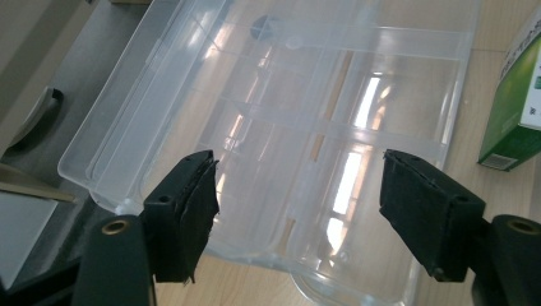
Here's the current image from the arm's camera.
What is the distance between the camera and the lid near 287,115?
About 14.7 in from the camera.
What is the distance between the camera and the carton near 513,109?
About 8.8 in from the camera.
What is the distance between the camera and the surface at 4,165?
About 55.9 in from the camera.
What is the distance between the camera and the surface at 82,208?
About 47.9 in from the camera.
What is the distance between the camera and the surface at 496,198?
About 10.6 in from the camera.
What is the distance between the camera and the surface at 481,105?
About 11.9 in from the camera.
